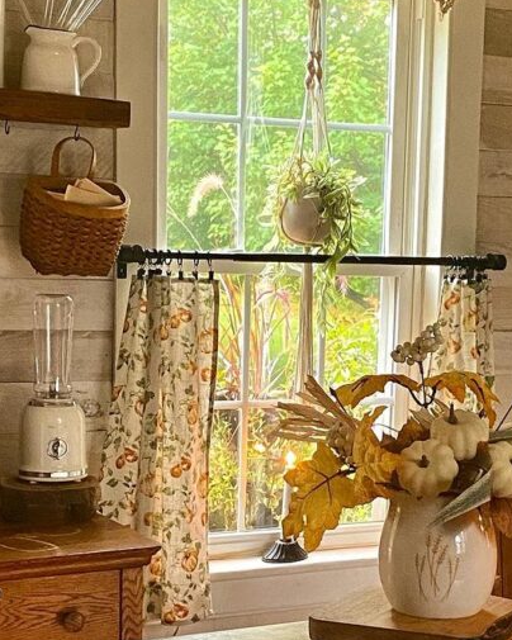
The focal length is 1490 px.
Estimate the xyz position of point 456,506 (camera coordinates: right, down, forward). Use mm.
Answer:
(242, 224, 1775)

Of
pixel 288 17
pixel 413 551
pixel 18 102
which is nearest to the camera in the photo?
pixel 413 551

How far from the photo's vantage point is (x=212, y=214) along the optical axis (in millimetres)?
3715

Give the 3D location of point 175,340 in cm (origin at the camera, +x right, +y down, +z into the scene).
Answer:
(-19, 5, 348)

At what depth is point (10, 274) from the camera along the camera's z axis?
3.38m

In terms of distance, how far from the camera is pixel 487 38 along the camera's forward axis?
3.93m

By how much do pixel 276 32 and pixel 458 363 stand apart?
95 centimetres

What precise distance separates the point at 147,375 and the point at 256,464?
1.49ft

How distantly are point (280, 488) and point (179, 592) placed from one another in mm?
474

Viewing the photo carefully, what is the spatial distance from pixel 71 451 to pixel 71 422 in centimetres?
6

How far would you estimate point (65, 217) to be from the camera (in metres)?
3.22

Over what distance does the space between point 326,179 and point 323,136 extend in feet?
0.52

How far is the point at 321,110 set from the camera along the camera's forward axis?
149 inches

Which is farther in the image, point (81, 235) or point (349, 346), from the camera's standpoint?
point (349, 346)

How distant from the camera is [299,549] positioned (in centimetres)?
370

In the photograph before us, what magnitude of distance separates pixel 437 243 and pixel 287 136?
1.59 ft

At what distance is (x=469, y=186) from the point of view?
3903 millimetres

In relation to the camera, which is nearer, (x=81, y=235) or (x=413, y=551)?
(x=413, y=551)

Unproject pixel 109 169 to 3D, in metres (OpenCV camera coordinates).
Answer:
(-0.33, -0.34, 3.47)

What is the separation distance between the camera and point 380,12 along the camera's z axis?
153 inches

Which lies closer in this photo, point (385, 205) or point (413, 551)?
point (413, 551)

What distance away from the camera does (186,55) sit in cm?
367

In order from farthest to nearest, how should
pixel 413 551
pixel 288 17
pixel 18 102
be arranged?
pixel 288 17
pixel 18 102
pixel 413 551
